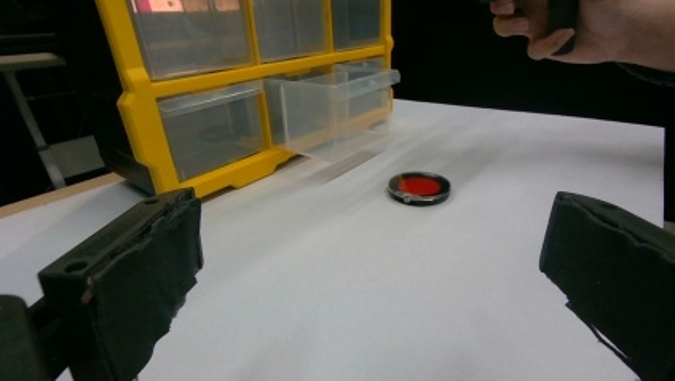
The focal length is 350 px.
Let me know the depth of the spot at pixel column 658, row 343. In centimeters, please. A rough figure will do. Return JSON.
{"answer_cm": 6}

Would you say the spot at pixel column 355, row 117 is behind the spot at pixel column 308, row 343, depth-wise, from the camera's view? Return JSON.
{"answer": true}

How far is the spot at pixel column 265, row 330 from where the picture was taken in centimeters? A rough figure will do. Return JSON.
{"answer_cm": 20}

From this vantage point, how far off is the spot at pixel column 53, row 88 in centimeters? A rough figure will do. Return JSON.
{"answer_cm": 137}

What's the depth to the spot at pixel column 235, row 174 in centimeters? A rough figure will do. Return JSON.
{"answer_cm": 37}

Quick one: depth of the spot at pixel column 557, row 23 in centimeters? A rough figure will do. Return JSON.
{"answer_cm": 33}

